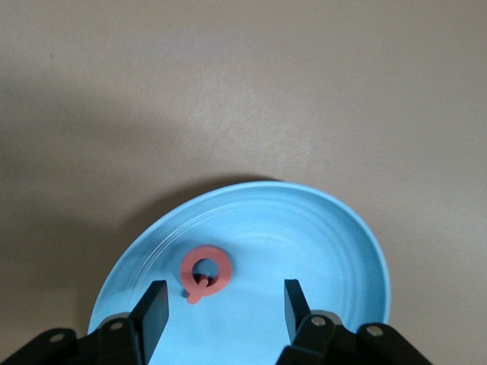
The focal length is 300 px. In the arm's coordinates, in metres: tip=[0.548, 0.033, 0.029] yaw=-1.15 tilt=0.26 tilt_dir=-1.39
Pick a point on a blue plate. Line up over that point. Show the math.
Blue plate: at (279, 230)
Where the gripper would land: (219, 274)
Error right in the image: about 0.042 m
Error up in the image: about 0.023 m
Image right, in the arm's axes = (cos(yaw), sin(yaw)) = (cos(-1.15), sin(-1.15)) = (0.408, -0.913)
Image up, in the arm's axes = (-sin(yaw), cos(yaw)) = (0.913, 0.408)
Move = error right * image right + error up * image up = 0.042 * (0.408, -0.913) + 0.023 * (0.913, 0.408) = (0.038, -0.029) m
New position = tip + move = (0.548, 0.033) + (0.038, -0.029) = (0.586, 0.004) m
Length of the move = sqrt(0.038^2 + (-0.029)^2) = 0.048 m
Lined up before the move (within 0.02 m)? 0.048 >= 0.02, so no
